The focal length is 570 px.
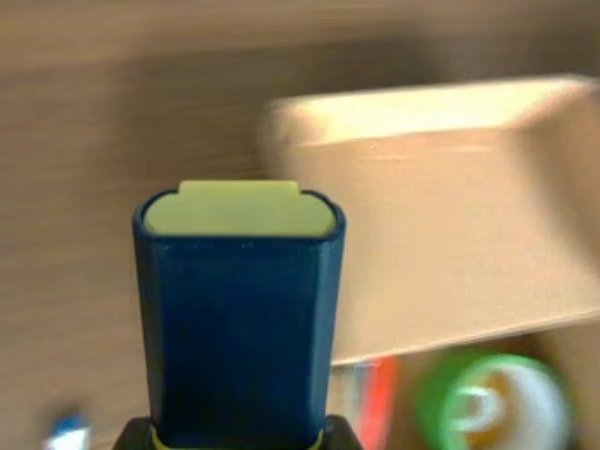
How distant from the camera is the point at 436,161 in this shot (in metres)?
0.38

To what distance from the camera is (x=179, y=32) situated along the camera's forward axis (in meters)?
0.38

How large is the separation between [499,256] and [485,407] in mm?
130

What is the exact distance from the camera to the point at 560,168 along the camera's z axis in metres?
0.40

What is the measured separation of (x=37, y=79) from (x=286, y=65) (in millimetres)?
167

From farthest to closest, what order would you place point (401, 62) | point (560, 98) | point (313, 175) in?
1. point (401, 62)
2. point (560, 98)
3. point (313, 175)

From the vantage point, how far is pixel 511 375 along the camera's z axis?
0.41 meters

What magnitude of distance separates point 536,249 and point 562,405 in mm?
128

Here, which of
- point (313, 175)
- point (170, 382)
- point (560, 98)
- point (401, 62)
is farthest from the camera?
point (401, 62)

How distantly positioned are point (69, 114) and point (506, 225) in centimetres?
28.7

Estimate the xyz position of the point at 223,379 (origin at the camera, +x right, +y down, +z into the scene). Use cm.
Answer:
(-1.0, 2.0, 7.4)

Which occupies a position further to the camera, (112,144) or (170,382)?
(112,144)

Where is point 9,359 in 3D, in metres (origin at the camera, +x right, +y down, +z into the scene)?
(-0.182, 0.084, 0.336)

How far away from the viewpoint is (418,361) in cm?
42.0

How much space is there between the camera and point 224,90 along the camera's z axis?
38.9 centimetres

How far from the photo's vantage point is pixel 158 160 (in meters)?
0.37

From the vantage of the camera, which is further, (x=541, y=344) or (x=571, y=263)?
(x=541, y=344)

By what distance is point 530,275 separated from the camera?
1.169 feet

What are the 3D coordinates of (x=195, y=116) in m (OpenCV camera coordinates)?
(-0.072, -0.073, 0.381)

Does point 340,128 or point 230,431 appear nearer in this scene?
point 230,431

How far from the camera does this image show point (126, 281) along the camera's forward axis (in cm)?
36.1

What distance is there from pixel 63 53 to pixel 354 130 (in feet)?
0.63

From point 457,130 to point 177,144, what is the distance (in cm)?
18.8
